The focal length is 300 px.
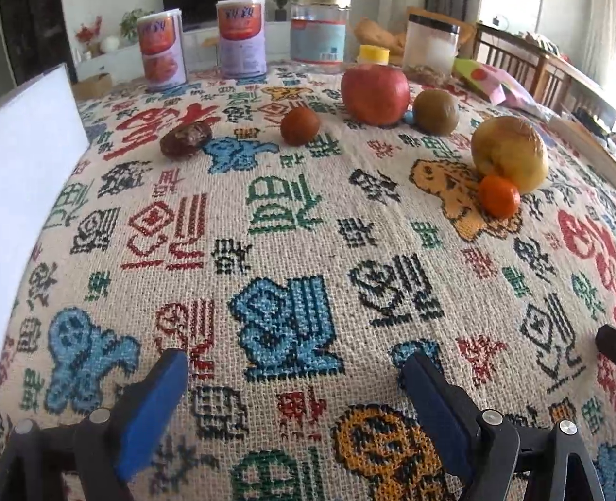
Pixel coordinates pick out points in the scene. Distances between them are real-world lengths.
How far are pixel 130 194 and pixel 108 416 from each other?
6.53 inches

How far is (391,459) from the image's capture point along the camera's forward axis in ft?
0.290

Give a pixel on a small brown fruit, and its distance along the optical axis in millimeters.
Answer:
[300, 125], 212 millimeters

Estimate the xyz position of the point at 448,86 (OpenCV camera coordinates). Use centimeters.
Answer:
(23.8, -28.0, 41.4)

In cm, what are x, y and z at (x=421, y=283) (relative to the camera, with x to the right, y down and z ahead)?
(5.7, 1.6, 14.2)

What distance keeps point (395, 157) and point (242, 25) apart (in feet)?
0.889

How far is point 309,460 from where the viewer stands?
88 mm

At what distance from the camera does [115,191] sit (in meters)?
0.186

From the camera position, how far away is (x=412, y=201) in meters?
0.187

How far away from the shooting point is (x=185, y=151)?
198mm

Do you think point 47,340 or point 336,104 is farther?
point 336,104

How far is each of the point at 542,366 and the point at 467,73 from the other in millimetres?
487

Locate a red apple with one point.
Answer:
[376, 95]

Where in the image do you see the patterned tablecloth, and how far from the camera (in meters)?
(279,224), 0.167 meters

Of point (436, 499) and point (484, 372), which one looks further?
point (484, 372)

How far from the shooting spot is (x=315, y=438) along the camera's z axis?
0.094 m

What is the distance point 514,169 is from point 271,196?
173 millimetres

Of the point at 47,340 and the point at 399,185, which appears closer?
the point at 47,340

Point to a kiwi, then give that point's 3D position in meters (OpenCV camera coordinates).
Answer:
(436, 112), at (0.122, -0.131, 0.244)

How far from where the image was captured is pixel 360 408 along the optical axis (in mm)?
102

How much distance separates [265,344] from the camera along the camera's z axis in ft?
0.391
